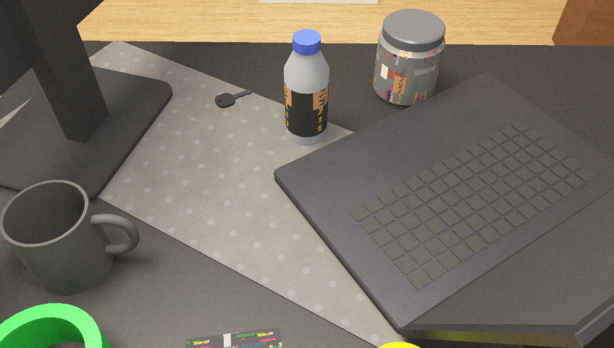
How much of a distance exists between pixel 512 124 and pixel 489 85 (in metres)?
0.078

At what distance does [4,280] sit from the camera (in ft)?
1.682

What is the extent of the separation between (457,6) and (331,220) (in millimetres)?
2260

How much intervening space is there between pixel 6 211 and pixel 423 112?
470 mm

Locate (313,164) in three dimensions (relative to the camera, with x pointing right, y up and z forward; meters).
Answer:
(0.008, 0.011, 0.598)

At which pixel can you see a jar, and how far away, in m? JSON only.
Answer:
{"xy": [408, 56], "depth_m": 0.624}

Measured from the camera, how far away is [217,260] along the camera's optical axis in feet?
1.725

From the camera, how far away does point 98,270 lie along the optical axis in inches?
19.82

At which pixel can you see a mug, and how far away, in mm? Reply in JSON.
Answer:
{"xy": [72, 250], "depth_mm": 462}

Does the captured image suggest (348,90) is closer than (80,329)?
No

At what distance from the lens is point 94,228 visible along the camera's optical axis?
0.481 metres

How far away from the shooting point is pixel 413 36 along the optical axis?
61.8cm

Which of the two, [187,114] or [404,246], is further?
[187,114]

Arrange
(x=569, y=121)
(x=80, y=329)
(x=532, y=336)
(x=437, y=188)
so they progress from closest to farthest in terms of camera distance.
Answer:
1. (x=532, y=336)
2. (x=80, y=329)
3. (x=437, y=188)
4. (x=569, y=121)

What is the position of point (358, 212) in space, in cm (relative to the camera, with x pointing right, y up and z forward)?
(5.5, -4.0, 55.1)

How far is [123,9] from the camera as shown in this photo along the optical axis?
8.151 feet

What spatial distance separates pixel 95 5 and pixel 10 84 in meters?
0.156

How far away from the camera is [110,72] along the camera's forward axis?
71.3 cm

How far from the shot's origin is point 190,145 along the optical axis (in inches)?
24.96
